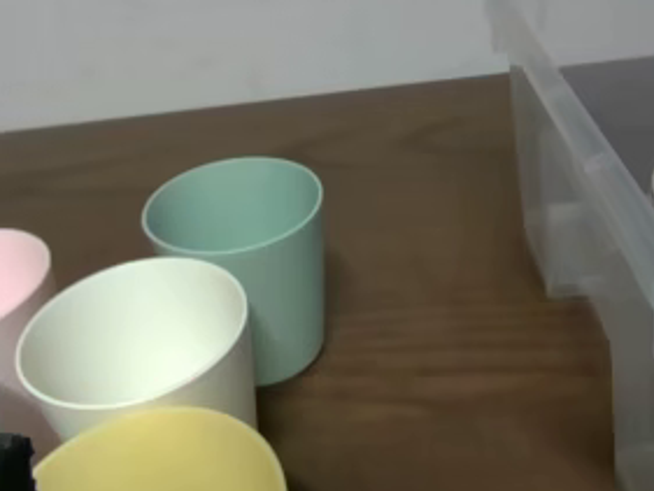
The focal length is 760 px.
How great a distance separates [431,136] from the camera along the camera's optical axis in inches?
20.58

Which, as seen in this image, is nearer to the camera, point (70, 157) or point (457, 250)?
point (457, 250)

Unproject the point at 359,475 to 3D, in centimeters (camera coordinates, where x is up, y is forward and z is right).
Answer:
(-9.0, 30.1, 1.3)

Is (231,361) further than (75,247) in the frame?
No

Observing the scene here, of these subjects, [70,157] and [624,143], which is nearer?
[624,143]

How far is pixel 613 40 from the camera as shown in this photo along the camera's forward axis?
35.9 centimetres

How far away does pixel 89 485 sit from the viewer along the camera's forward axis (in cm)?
22.8

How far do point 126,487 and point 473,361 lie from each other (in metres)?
0.167

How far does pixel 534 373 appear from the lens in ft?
1.086

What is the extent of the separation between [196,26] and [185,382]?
15.28 inches

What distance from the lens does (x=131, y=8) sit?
0.559m

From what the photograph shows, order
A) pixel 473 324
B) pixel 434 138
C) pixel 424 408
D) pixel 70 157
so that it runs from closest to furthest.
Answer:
pixel 424 408 → pixel 473 324 → pixel 434 138 → pixel 70 157

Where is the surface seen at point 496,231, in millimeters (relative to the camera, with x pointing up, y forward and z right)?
(8, 422, 96)

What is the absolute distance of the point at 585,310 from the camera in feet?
1.179

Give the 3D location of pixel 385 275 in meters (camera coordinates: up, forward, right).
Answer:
(-0.016, 0.401, 0.031)

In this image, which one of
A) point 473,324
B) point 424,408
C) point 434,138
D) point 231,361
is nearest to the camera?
point 231,361

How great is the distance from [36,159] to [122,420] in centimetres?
39.2

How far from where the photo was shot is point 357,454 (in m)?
0.310

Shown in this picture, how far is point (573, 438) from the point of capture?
0.985ft

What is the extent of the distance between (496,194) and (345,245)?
0.100 m

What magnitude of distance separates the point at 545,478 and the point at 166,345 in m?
0.155

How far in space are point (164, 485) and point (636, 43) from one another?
11.53 inches

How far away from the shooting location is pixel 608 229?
0.191 metres
